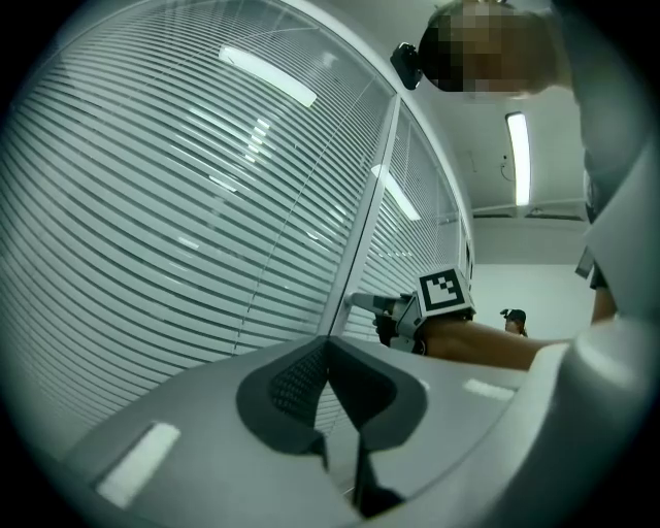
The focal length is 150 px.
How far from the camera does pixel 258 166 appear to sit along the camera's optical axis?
23.8cm

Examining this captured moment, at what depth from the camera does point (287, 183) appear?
10.75 inches

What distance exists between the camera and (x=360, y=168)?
0.393 m

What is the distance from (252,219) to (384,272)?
0.378m

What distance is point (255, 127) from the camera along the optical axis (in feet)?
0.739

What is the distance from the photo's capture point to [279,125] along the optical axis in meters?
0.254

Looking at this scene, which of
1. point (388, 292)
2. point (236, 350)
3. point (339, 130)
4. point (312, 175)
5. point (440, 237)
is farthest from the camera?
point (440, 237)

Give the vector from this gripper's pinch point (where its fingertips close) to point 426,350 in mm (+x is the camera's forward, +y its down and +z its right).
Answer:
(68, 69, 124)

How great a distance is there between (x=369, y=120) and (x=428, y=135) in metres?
0.732

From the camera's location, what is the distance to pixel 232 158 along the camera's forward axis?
209mm

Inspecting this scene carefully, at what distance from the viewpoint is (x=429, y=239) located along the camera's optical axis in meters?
0.691

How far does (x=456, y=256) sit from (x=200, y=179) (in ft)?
4.919

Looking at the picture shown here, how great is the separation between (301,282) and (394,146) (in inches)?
25.33

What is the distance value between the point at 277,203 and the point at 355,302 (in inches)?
9.15

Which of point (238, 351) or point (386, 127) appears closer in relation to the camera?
point (238, 351)

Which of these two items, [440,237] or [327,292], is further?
[440,237]

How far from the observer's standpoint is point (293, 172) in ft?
0.917

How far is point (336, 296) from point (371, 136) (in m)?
0.522

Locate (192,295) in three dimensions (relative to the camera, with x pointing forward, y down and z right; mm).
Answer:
(182, 49, -203)

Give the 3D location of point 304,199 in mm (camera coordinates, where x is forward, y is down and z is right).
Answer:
(297, -125, -51)

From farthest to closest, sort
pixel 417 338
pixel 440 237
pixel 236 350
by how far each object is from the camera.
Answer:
1. pixel 440 237
2. pixel 236 350
3. pixel 417 338

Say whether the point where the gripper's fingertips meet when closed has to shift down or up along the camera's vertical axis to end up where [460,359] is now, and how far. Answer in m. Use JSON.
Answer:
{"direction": "down", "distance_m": 0.068}

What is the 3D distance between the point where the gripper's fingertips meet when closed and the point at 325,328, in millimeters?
214

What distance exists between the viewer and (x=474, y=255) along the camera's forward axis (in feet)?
6.841

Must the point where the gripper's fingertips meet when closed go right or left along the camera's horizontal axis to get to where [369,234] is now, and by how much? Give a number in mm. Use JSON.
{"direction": "right", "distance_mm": 85}

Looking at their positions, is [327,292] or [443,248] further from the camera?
[443,248]

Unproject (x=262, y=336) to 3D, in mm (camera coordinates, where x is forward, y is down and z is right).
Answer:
(244, 131, -119)
